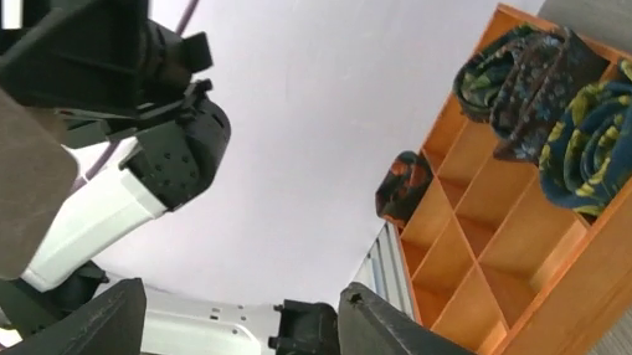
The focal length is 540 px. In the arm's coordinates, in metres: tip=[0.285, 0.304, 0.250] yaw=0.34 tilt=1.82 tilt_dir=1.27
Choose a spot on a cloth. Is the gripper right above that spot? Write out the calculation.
Cloth: pixel (577, 153)
Going straight down, the gripper lands: right of the picture
Error right in the picture ≈ 0.110 m, ignoring height (the point only appears left of the landing spot because of the viewpoint)
Error up in the picture ≈ 0.208 m
Picture right, in the arm's axes = (cos(yaw), sin(yaw)) = (cos(0.34), sin(0.34)) = (0.943, 0.333)
Picture up, in the arm's axes = (-sin(yaw), cos(yaw)) = (-0.333, 0.943)
Move = error right · picture right + error up · picture up = 0.110 · (0.943, 0.333) + 0.208 · (-0.333, 0.943) = (0.034, 0.233) m
Goal = tip + move = (0.285, 0.304) + (0.034, 0.233) = (0.319, 0.537) m
Distance to move = √(0.034² + 0.233²) = 0.235 m
Lined up (within 0.02 m)? 0.235 ≥ 0.02, so no
